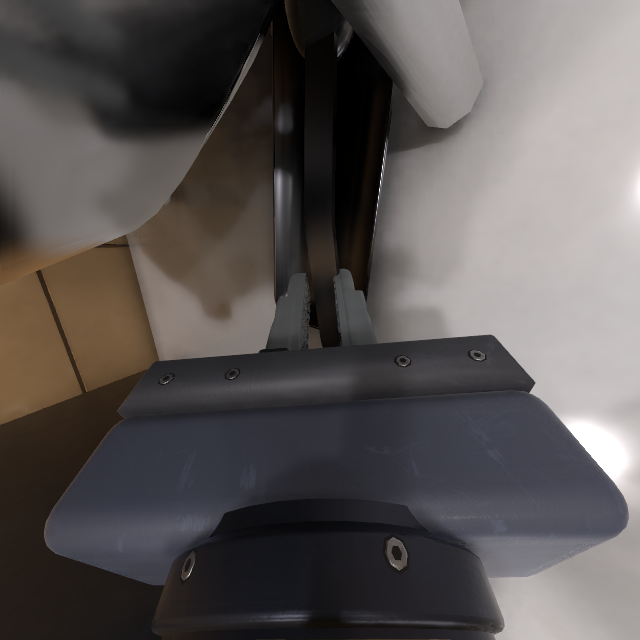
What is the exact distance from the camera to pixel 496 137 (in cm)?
11.8

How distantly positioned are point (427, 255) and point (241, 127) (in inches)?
7.23

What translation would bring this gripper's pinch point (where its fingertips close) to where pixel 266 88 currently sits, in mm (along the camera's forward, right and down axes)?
(17, -40, -146)

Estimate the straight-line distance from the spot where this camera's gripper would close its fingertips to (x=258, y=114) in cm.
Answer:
14.6

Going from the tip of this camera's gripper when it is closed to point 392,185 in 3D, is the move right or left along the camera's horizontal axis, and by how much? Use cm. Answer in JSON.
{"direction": "right", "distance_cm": 4.3}

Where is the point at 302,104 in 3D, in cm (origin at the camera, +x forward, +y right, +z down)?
(16.3, -1.2, -14.3)

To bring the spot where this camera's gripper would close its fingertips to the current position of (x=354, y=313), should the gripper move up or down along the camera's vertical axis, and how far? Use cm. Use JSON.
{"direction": "down", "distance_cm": 2.0}

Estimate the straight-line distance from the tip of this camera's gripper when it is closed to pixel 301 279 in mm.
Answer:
18

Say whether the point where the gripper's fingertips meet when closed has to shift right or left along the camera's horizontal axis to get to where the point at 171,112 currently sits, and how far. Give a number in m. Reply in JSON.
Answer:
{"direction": "left", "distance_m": 0.035}

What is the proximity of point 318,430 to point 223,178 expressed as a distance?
0.251m

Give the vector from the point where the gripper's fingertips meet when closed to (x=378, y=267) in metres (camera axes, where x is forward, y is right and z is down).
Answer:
(0.006, 0.039, -0.013)

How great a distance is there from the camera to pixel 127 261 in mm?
393

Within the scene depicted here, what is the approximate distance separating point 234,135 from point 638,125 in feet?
0.787

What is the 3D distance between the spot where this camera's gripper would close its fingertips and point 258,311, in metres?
0.112

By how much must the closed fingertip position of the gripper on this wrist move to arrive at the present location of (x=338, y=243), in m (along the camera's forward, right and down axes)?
(0.014, 0.012, -0.032)

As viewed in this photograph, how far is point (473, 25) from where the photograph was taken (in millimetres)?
112

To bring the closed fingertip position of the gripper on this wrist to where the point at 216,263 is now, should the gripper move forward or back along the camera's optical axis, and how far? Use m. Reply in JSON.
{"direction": "forward", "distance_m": 0.109}

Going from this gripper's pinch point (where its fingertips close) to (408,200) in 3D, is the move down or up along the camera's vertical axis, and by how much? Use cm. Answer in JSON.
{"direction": "up", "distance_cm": 4.8}

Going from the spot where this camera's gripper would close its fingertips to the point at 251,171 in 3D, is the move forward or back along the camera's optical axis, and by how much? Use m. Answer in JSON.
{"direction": "forward", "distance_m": 0.046}

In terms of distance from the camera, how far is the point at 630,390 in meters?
0.115
